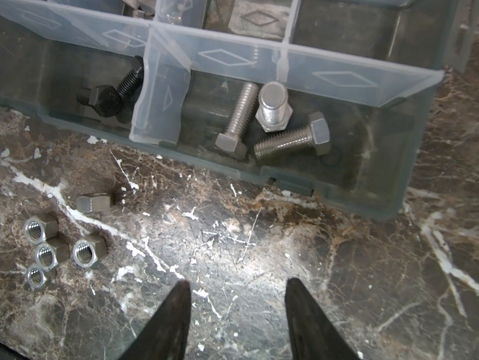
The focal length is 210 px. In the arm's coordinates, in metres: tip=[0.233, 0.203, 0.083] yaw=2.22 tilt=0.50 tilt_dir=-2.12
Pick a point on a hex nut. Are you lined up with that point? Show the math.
Hex nut: pixel (51, 253)
Going straight down, the gripper lands at: (254, 239)
Error right in the picture ~ -0.190 m
Error up in the picture ~ -0.019 m
Picture right, in the arm's axes = (cos(yaw), sin(yaw)) = (cos(2.22), sin(2.22)) = (-0.605, 0.797)
Picture up, in the arm's axes = (-sin(yaw), cos(yaw)) = (-0.797, -0.605)
Move = error right * picture right + error up * picture up = -0.190 * (-0.605, 0.797) + (-0.019) * (-0.797, -0.605) = (0.130, -0.140) m
Target = tip + move = (0.233, 0.203) + (0.130, -0.140) = (0.363, 0.063) m
Length of the move = sqrt(0.130**2 + (-0.140)**2) = 0.191 m
Lined up (within 0.02 m)? 0.191 >= 0.02, so no
